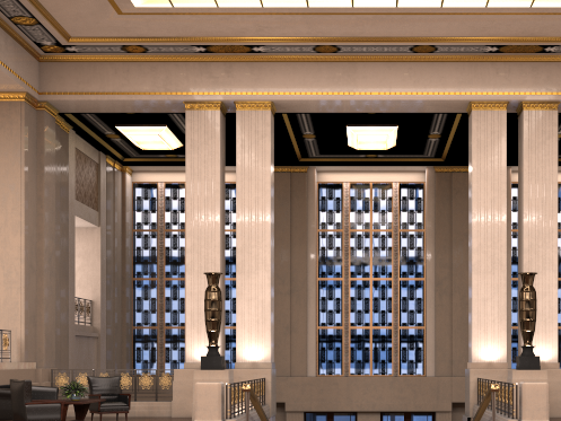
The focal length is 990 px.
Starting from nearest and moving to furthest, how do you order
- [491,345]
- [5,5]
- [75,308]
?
[5,5] < [491,345] < [75,308]

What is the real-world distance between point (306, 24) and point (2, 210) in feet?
22.6

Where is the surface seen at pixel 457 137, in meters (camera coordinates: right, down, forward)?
(4.14, -1.70, 23.47)

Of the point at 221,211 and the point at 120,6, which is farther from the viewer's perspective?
the point at 221,211

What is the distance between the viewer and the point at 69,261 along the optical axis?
22851 millimetres

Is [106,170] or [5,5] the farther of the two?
[106,170]

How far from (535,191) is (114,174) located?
11781 mm

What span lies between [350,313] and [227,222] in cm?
421

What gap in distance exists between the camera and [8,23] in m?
19.2

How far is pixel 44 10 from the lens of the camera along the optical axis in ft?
61.3

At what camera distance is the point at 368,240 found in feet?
90.2

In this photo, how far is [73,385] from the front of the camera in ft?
56.4

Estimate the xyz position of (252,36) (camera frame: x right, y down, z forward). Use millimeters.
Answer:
(-505, -3261, 19805)

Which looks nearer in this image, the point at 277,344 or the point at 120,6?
the point at 120,6

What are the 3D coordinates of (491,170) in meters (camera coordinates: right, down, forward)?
(4.26, -0.80, 20.12)

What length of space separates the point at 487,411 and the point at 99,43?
33.5 ft

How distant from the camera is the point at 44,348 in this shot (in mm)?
20377

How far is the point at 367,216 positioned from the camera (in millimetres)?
27599

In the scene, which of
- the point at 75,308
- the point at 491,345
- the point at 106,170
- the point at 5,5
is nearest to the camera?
the point at 5,5

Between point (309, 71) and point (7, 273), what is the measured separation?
7162 millimetres

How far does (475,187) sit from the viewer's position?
2008 centimetres

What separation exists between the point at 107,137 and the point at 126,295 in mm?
4660

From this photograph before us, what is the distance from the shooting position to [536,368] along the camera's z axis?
59.1 feet
